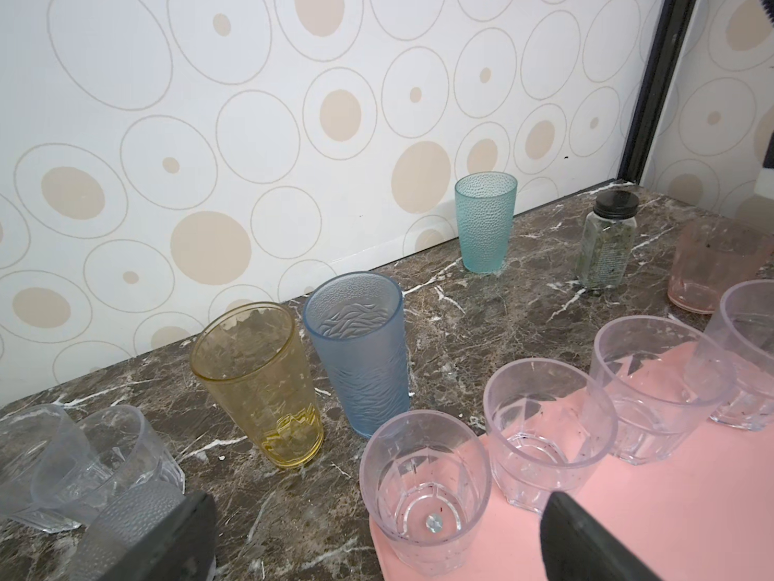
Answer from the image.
<question>Suppose the camera were aimed squarely at the tall amber tumbler at (275, 408). Which way, right or left, should it pan to center the black lid?</question>
<answer>Right.</answer>
<question>So that the arms' paths don't cross, which object should the left-hand arm in the image handle, the tall amber tumbler at (275, 408) or the black lid?</question>
<answer>The tall amber tumbler.</answer>
<question>If a background remover erased everything farther away than the nearer of the tall amber tumbler at (275, 408) and the teal tumbler at (484, 242), would the tall amber tumbler at (275, 408) survive?</question>
<answer>Yes.</answer>
